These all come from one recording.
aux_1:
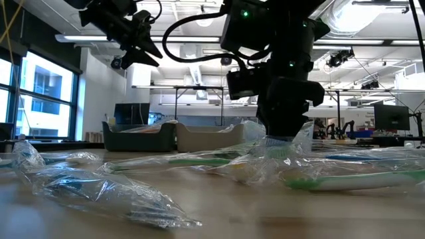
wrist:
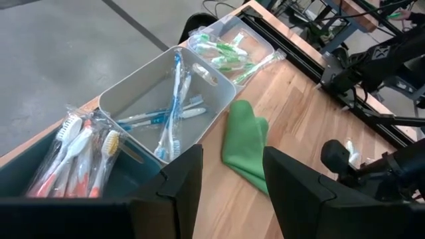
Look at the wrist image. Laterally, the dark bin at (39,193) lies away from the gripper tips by 18 cm left.
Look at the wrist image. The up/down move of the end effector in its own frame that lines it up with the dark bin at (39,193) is 8 cm down.
